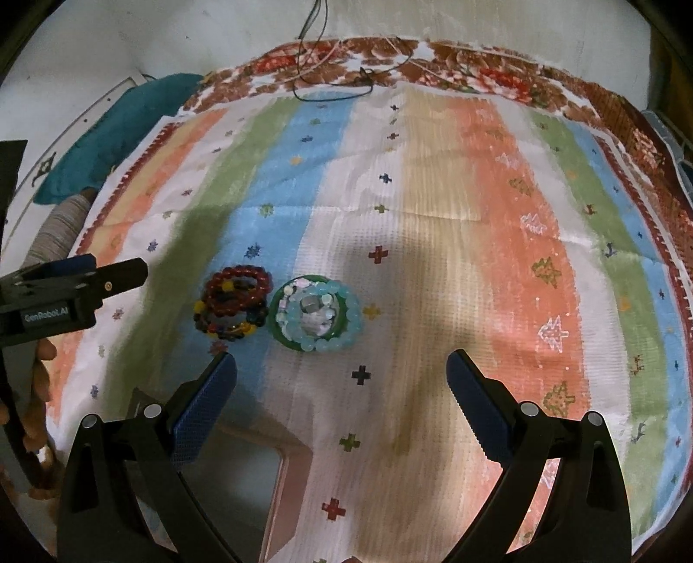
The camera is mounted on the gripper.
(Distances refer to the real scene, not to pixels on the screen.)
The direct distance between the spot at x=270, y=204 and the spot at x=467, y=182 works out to twenty-five centimetres.
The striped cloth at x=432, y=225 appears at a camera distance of twenty-seven centimetres.
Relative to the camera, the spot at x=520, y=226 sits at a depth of twenty-six centimetres.
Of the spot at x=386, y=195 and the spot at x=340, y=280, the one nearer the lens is the spot at x=340, y=280.
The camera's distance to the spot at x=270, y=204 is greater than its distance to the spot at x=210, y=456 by nineteen centimetres.
